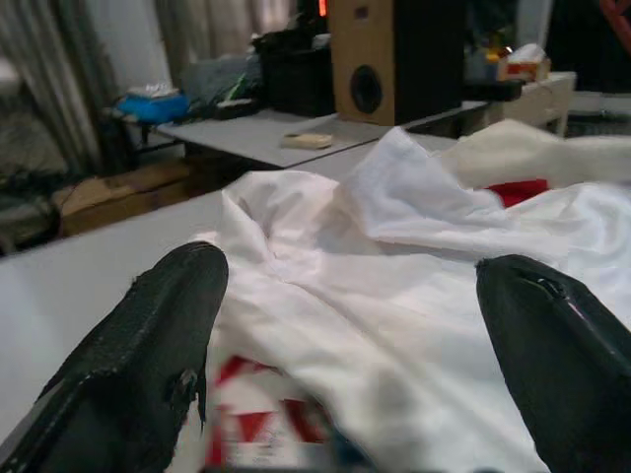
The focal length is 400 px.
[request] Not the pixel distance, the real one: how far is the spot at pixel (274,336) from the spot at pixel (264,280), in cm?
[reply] 4.1 centimeters
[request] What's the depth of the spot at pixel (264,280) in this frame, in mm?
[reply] 221 millimeters
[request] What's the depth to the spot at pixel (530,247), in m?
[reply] 0.210 meters
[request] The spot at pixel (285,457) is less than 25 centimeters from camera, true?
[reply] yes
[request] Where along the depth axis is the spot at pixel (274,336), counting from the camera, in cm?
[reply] 18.7 centimeters
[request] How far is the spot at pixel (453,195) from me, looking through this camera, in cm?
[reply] 22.3 centimeters
